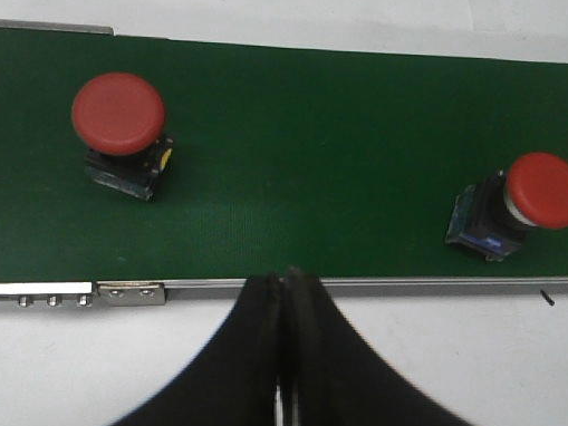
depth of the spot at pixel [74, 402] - 33 centimeters
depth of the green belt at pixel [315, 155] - 32 centimeters
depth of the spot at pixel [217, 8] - 42 centimeters
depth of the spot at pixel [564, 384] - 38 centimeters
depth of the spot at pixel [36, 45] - 31 centimeters
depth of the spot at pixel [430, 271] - 32 centimeters
